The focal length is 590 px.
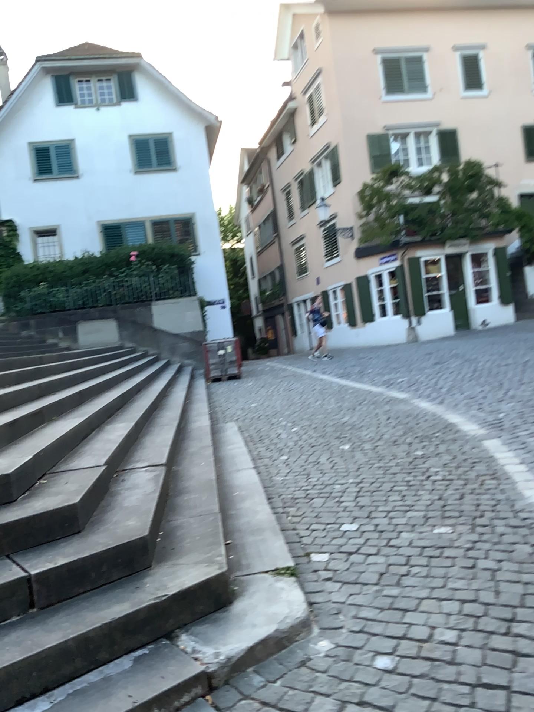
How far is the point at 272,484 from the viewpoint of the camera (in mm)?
4426

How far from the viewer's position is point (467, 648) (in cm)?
212

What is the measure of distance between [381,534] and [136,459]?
68.5 inches

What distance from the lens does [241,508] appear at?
12.3 ft

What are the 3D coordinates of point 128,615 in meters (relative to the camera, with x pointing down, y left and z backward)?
(0.99, 0.51, -2.20)

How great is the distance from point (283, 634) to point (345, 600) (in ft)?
1.31

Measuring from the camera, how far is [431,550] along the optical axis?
295cm

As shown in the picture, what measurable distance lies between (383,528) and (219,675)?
4.96 feet

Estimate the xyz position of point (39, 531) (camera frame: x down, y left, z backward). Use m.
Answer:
(0.82, 1.02, -2.66)

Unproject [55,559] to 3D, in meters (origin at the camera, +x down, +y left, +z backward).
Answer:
(0.85, 0.85, -2.39)

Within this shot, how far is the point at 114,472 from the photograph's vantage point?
12.0ft

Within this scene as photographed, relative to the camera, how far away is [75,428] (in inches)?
171

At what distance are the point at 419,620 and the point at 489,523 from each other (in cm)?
111

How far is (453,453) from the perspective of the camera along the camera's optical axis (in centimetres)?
466

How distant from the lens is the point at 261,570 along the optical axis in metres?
2.75

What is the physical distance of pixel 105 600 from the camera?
2.30 metres
